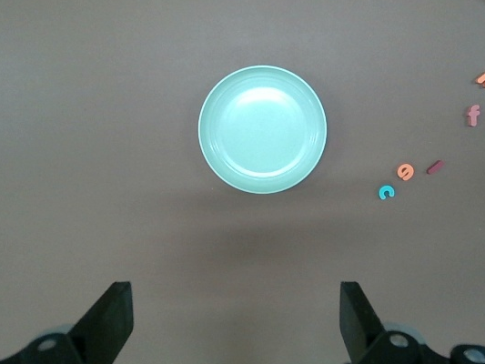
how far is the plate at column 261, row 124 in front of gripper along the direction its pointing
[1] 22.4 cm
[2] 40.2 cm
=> 2
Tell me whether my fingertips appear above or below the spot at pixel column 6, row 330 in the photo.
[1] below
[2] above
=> 2
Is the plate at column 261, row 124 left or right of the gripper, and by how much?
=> 1.3 cm right
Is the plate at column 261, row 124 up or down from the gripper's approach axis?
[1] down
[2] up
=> 2
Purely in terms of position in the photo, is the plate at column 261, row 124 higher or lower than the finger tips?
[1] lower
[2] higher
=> 2
